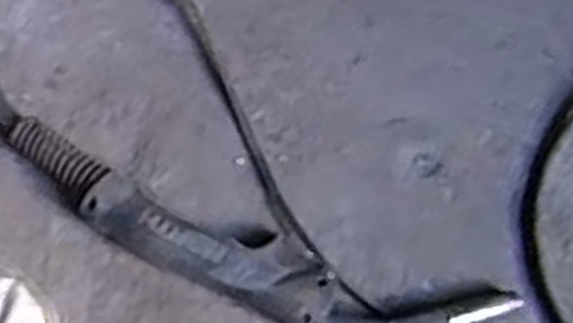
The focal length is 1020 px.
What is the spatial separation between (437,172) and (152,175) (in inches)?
8.20

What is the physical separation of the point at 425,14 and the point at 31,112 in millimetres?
316

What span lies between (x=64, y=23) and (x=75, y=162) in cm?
13.4

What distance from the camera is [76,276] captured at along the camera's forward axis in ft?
2.330

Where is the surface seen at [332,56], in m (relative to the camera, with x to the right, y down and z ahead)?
(0.035, -0.081, 0.791)

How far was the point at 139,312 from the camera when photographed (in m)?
0.706

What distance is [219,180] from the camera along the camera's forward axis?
74.8 cm

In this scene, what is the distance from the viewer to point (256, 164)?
754mm

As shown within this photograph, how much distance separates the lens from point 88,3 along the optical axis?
2.642 ft

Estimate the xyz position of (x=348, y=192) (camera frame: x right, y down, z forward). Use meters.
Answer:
(0.044, 0.022, 0.743)

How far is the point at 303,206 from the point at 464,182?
0.393 ft

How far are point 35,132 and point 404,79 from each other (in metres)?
0.280

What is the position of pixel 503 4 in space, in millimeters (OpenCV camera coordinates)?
(171, -124, 816)

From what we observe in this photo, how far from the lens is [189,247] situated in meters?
0.690

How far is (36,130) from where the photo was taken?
28.74 inches

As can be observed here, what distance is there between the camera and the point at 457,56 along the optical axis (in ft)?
2.612

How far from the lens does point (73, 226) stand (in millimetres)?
728

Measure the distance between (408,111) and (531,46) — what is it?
0.113 metres
